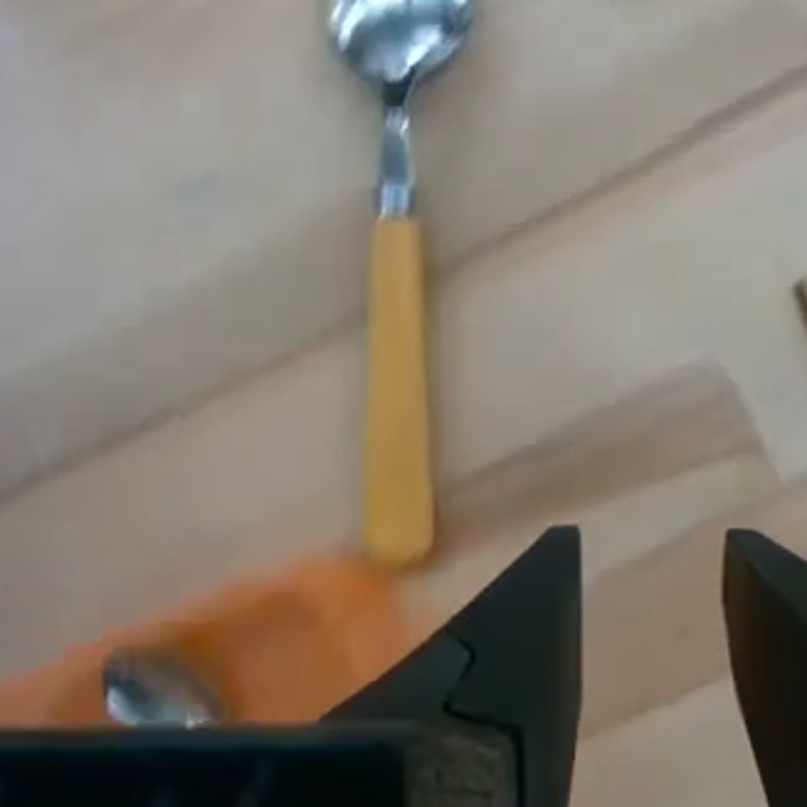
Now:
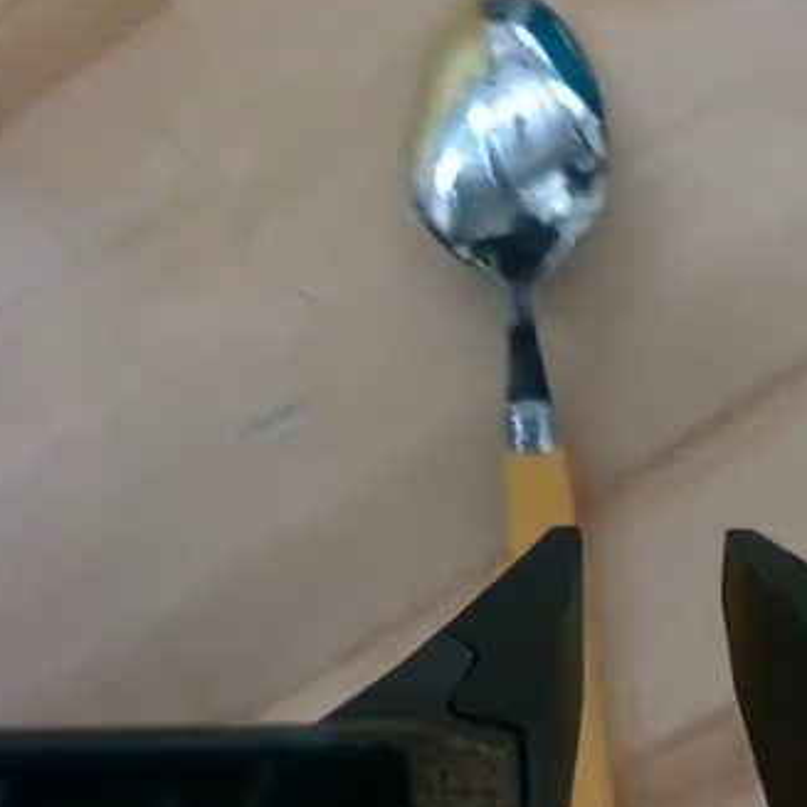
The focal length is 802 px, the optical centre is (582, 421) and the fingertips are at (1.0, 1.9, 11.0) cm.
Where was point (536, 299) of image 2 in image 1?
[408, 115]
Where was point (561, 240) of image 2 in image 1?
[431, 66]
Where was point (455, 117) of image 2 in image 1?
out of view
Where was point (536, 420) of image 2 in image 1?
[399, 215]
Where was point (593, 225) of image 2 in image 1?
[458, 61]
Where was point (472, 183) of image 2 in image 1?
[370, 28]
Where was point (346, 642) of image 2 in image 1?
[216, 377]
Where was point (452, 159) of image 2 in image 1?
[358, 9]
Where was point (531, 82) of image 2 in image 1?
out of view
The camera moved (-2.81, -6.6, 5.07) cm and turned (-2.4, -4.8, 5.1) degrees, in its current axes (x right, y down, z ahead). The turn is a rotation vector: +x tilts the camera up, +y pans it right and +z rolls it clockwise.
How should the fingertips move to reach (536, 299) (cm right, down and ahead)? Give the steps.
Match in image 1: (408, 115)
Lens distortion: small
Without the rotation = (408, 115) rotated by (2.4, 4.8, -5.1) degrees = (447, 95)
Shift in y = 95 - 299 = -204 px
Pixels from centre = 95 - 421 = -326 px
Depth = (focal length · move down - pixels from centre · move ahead) / shift = (802 · (-6.6) - (-326) · 5.07) / (-204) = (-5293.2 - (-1652.82)) / (-204) = -3640.38 / (-204) = 17.8 cm
Right of the camera = (x - centre x) · depth / focal length = (536 - 582) · 17.8 / 802 = -1.0 cm
Down from the camera = (y - centre y) · depth / focal length = (299 - 421) · 17.8 / 802 = -2.7 cm
From the fingertips = (right, down, depth) - fingertips = (-1.0, -2.7, 17.8) - (1.0, 1.9, 11.0) = (-2.0, -4.6, 6.8) cm
Between the fingers? no
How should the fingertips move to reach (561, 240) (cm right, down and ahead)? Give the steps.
Match in image 1: (431, 66)
Lens distortion: small
Without the rotation = (431, 66) rotated by (2.4, 4.8, -5.1) degrees = (465, 42)
Shift in y = 42 - 240 = -198 px
Pixels from centre = 42 - 421 = -379 px
Depth = (focal length · move down - pixels from centre · move ahead) / shift = (802 · (-6.6) - (-379) · 5.07) / (-198) = (-5293.2 - (-1921.53)) / (-198) = -3371.67 / (-198) = 17.0 cm
Right of the camera = (x - centre x) · depth / focal length = (561 - 582) · 17.0 / 802 = -0.4 cm
Down from the camera = (y - centre y) · depth / focal length = (240 - 421) · 17.0 / 802 = -3.8 cm
From the fingertips = (right, down, depth) - fingertips = (-0.4, -3.8, 17.0) - (1.0, 1.9, 11.0) = (-1.4, -5.7, 6.0) cm
Between the fingers? no
